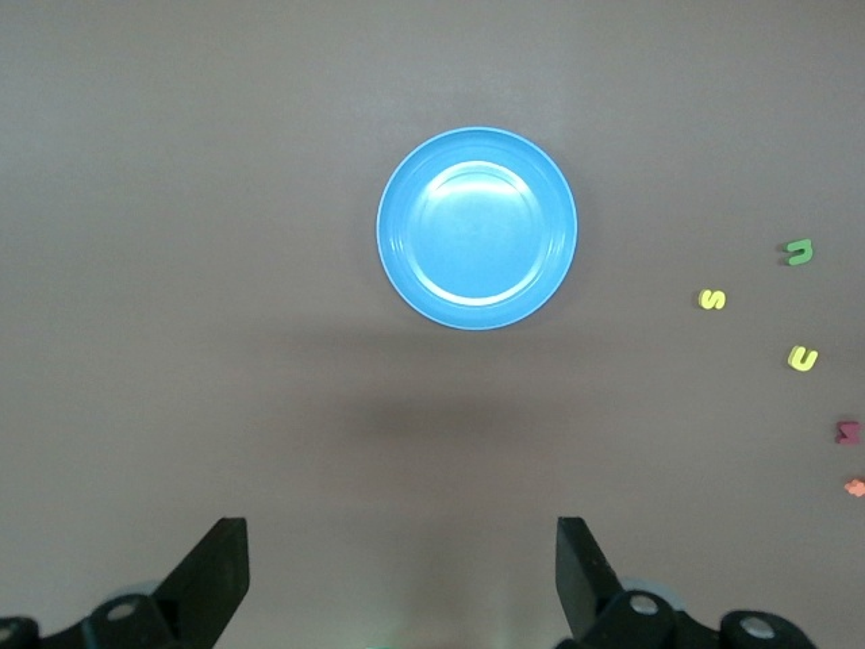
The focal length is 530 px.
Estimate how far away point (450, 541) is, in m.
0.617
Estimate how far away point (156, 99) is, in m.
0.526
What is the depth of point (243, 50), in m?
0.513
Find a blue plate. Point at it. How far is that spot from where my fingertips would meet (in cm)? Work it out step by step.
Where the fingertips would meet: pixel (403, 528), depth ≈ 16.4 cm
Blue plate: pixel (476, 210), depth ≈ 53.2 cm
Forward = object depth − fingertip depth = 53.2 − 16.4 = 36.8 cm
Right of the fingertips ≈ 5.1 cm
Down from the fingertips ≈ -18.4 cm
Distance = √(forward² + right² + down²) = √(36.8² + 5.1² + (-18.4)²) = 41.5 cm
